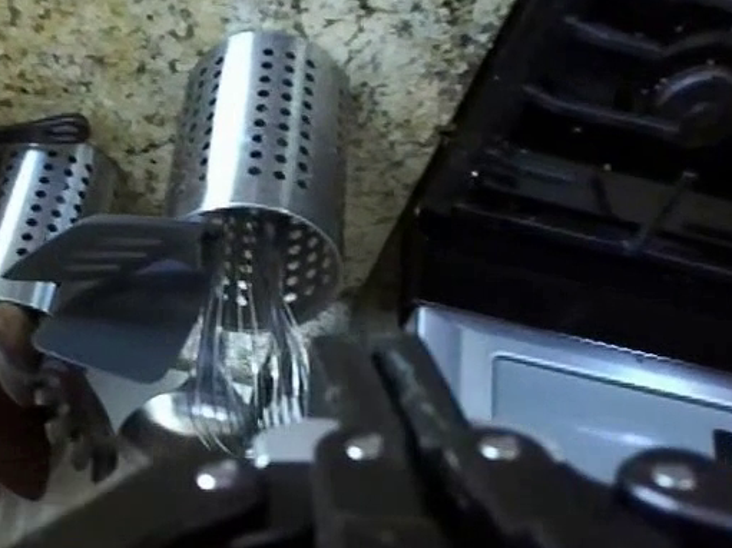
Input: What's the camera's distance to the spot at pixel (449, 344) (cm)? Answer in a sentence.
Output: Relative to the camera, the spot at pixel (449, 344) sits at a depth of 75.9 cm.
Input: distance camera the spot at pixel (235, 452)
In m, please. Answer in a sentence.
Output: The camera sees the spot at pixel (235, 452) at a depth of 0.679 m.
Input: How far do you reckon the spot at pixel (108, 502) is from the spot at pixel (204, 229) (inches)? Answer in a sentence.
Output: From the spot at pixel (108, 502) to the spot at pixel (204, 229) it is 19.9 in.
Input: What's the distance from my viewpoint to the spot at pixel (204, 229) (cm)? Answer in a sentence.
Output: The range from the camera to the spot at pixel (204, 229) is 60.8 cm.
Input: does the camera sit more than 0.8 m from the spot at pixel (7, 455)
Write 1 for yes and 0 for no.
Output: 0
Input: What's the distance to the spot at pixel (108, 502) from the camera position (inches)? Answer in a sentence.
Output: The spot at pixel (108, 502) is at a depth of 4.4 in.
